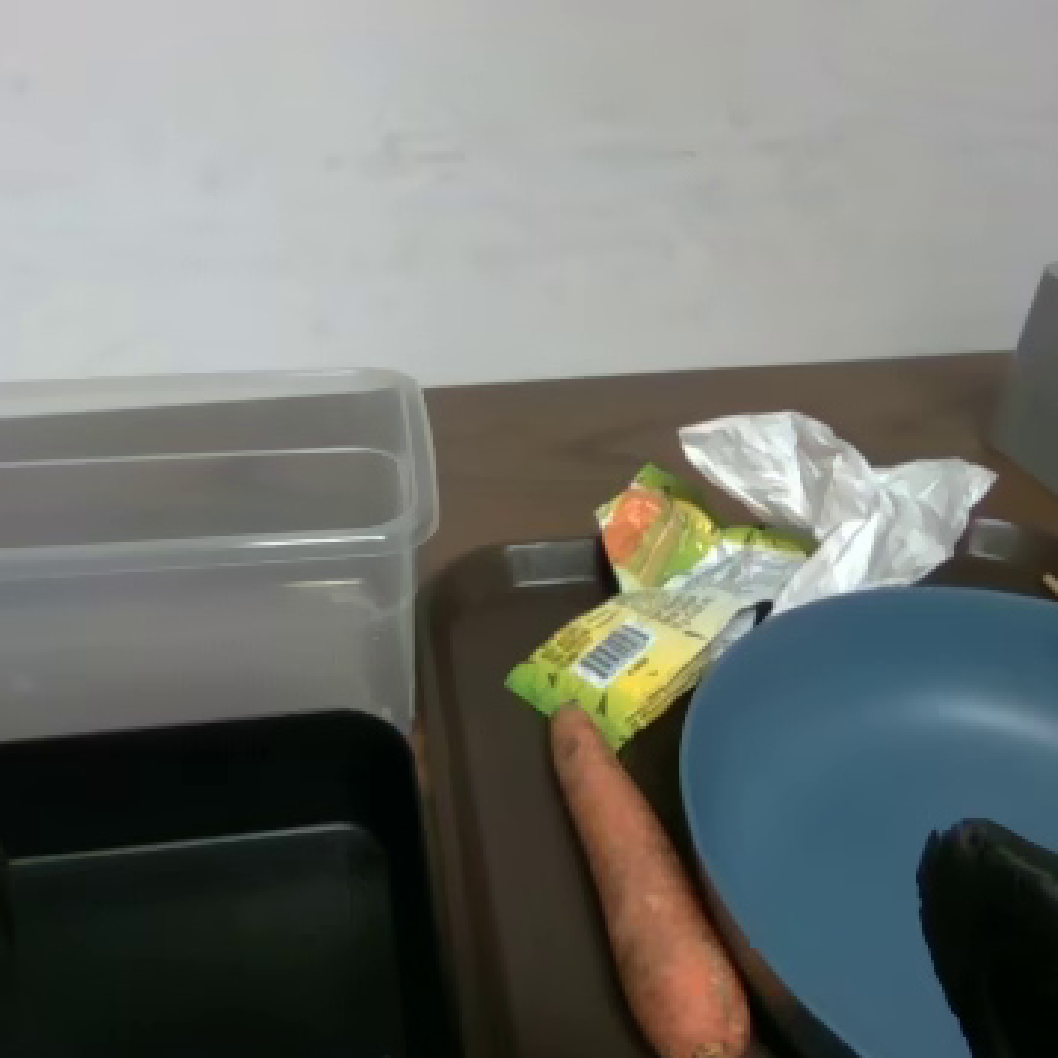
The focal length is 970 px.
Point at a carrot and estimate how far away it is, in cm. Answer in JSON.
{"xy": [686, 997], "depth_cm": 23.0}
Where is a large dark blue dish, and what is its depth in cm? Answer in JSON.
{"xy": [917, 709], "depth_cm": 33.2}
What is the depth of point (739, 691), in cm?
30.9
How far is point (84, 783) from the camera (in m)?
0.29
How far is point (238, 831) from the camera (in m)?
0.30
